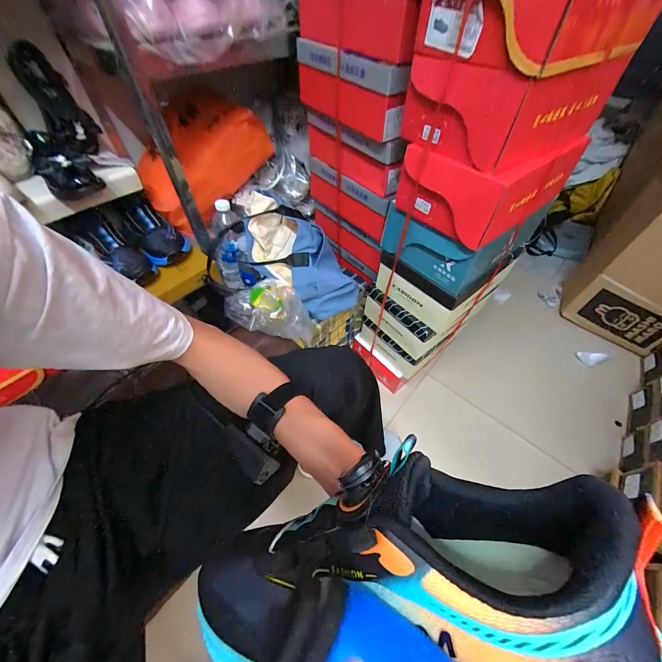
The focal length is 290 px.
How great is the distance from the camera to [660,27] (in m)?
1.017

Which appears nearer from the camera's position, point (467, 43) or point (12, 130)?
point (467, 43)

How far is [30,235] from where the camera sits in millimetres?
204

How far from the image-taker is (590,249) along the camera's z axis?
130.4 cm

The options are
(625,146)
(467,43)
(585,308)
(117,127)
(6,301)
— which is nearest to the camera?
(6,301)

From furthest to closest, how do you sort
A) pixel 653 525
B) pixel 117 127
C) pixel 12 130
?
1. pixel 117 127
2. pixel 12 130
3. pixel 653 525

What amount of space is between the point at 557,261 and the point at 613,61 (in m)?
1.213

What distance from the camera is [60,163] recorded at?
0.496 m

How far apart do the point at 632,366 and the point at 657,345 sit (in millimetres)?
117

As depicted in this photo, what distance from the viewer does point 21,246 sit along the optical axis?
19.8 cm

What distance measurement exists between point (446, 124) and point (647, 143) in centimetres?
157.1

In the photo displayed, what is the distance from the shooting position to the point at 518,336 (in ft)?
3.924

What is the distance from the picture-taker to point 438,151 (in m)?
0.458

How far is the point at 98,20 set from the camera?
1.557 feet

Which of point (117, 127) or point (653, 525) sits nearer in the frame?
point (653, 525)

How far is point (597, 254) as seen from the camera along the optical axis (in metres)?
1.265

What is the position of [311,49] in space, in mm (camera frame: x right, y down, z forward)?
(-37, -534, 544)

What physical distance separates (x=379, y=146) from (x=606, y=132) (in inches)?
62.05

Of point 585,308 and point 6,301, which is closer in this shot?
point 6,301

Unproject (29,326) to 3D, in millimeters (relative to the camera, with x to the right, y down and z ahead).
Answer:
(-229, -3, 218)

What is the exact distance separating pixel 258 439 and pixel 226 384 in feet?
0.234

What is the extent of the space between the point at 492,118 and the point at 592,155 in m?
1.506

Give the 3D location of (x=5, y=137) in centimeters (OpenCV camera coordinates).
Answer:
(-56.5, -33.5, 49.8)
